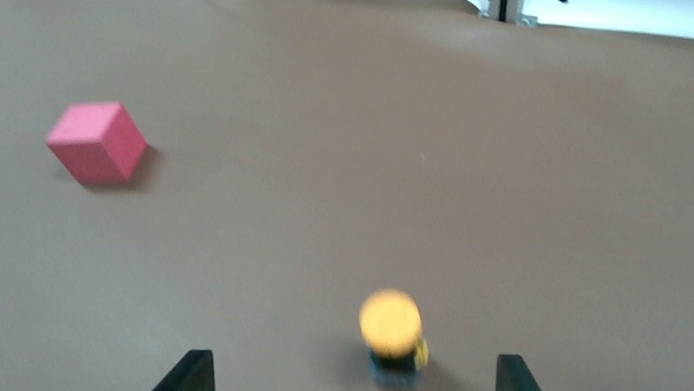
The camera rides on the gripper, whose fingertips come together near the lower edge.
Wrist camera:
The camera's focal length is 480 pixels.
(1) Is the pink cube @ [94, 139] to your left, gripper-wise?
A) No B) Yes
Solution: B)
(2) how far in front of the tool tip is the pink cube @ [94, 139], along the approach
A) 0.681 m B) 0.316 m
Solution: B)
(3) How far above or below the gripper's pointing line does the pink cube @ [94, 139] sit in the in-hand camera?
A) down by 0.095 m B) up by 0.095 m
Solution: B)
